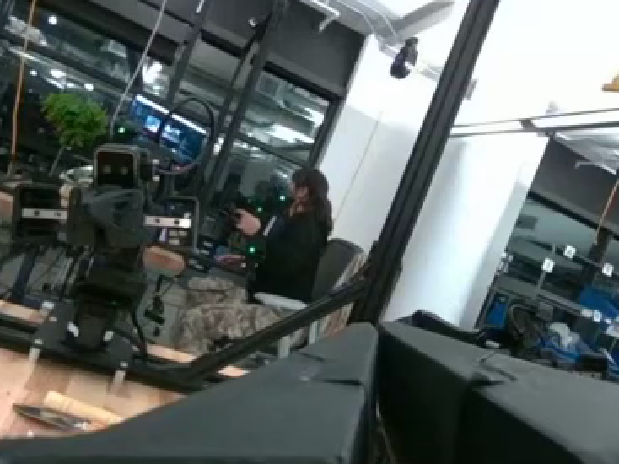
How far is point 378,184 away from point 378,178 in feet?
0.20

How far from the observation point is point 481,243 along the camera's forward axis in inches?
189.50

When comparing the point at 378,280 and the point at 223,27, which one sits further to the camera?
the point at 223,27

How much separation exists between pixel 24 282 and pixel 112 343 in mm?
2365

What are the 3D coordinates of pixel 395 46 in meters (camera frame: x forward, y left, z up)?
(5.000, -0.786, 1.677)

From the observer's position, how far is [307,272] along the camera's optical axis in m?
2.46

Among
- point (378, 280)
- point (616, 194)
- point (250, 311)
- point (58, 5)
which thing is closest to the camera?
point (378, 280)

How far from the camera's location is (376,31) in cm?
493.1

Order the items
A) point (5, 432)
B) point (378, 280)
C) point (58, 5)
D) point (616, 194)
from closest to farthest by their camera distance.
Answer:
point (5, 432)
point (378, 280)
point (58, 5)
point (616, 194)

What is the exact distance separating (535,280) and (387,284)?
465.6 cm

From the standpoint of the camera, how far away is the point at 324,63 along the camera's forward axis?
4.99m

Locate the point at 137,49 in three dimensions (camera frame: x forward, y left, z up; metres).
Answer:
(4.652, 1.424, 1.512)

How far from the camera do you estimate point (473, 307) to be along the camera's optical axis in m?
4.80

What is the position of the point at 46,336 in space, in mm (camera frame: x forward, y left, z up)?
(730, 349, -139)

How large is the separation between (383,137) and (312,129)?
2.130 ft

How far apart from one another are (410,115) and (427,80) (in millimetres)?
367

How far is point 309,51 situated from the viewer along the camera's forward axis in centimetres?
497.3

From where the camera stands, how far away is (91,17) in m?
4.58

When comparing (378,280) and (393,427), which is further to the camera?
(378,280)

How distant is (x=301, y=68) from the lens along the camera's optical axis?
4.96 m

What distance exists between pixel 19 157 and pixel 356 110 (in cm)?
279.0

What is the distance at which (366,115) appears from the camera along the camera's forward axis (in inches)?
197.09

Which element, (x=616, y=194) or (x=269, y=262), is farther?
(x=616, y=194)
